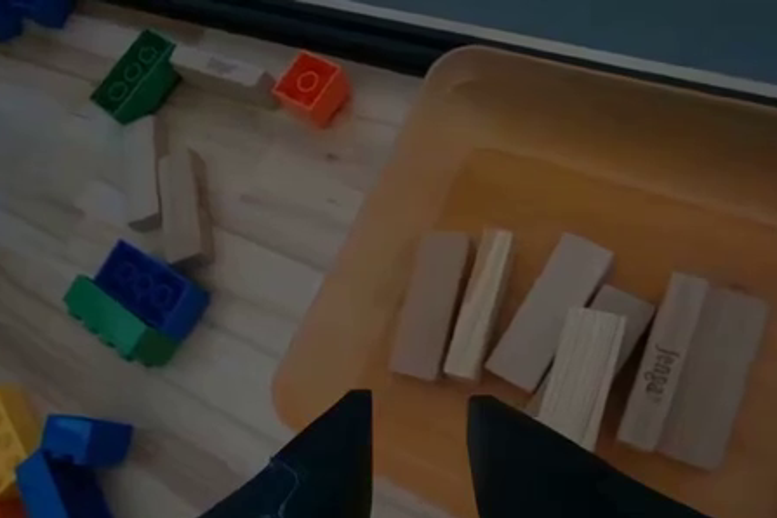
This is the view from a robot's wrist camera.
[request] Suppose an object were set at the exact midpoint of the tan wooden block at (426,315) and the blue brick at (141,280). Would it show up left of the tan wooden block at (426,315) in the image? Return JSON.
[reply] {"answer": "yes"}
[request] From the camera's view, can you rule out the green brick at (145,346) being to the right of the tan wooden block at (426,315)? Return JSON.
[reply] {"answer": "yes"}
[request] Would tapping the blue brick at (141,280) from the left move it closer to the middle of the image? Return JSON.
[reply] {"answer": "yes"}
